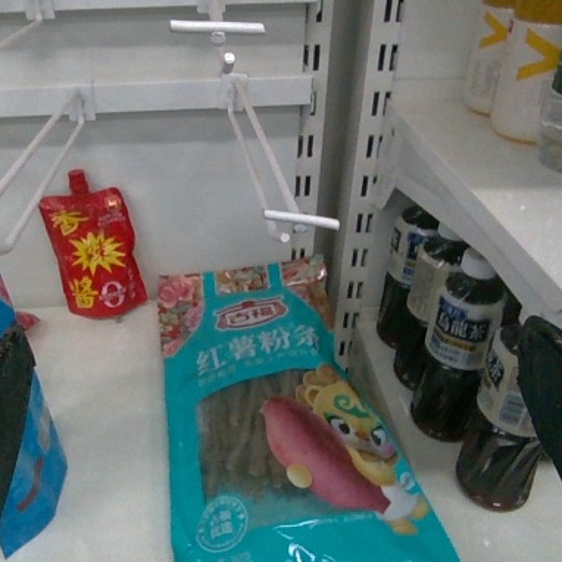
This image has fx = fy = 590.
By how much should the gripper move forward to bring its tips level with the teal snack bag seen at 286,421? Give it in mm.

Something like 269 mm.

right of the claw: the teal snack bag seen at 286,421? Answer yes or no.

yes

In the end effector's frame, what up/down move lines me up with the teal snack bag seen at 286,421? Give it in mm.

Go 326 mm down.

